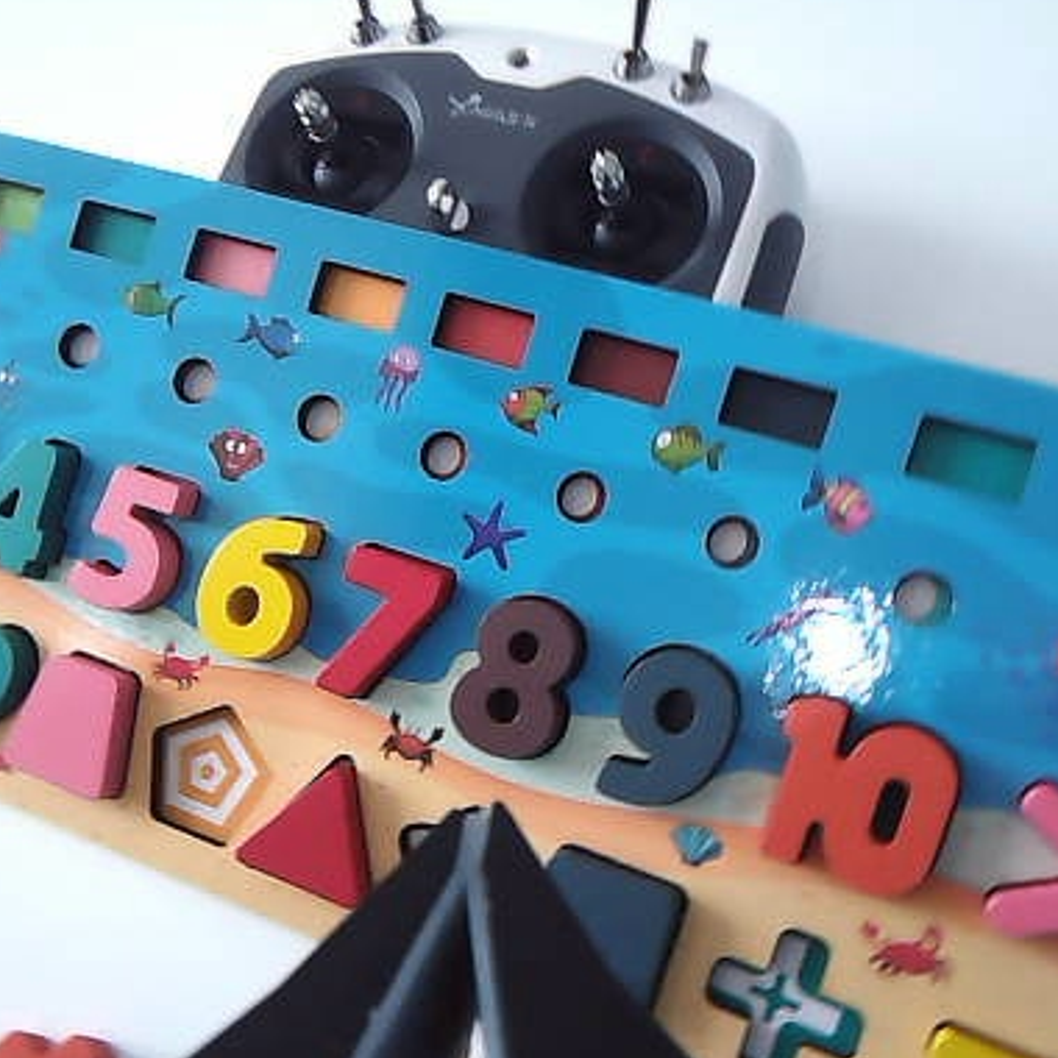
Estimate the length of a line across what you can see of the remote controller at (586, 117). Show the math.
Physical size: about 14.1 cm
Edge pixels: (329, 57), (801, 168)
Size in pixels = sqrt((801 - 329)^2 + (168 - 57)^2) = 485 px
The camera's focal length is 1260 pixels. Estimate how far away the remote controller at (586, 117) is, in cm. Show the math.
Distance from the camera = focal length * physical size / size in pixels = 1260 * 14.1 / 485 = 36.6 cm
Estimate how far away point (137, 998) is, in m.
0.324
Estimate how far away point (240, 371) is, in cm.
33.5
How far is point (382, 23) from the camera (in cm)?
37.5
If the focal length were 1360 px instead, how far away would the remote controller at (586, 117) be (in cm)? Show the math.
Distance from the camera = focal length * physical size / size in pixels = 1360 * 14.1 / 485 = 39.5 cm
